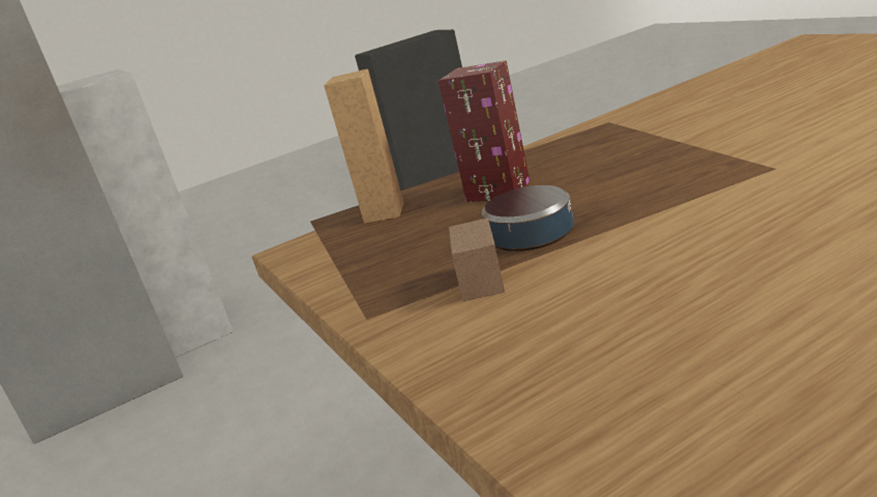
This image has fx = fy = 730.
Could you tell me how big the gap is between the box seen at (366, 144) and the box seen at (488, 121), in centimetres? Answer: 7.9 cm.
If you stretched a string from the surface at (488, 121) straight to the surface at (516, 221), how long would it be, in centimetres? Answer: 16.2 cm.
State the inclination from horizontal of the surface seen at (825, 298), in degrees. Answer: 0 degrees.
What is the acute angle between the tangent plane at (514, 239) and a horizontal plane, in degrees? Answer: 90 degrees.
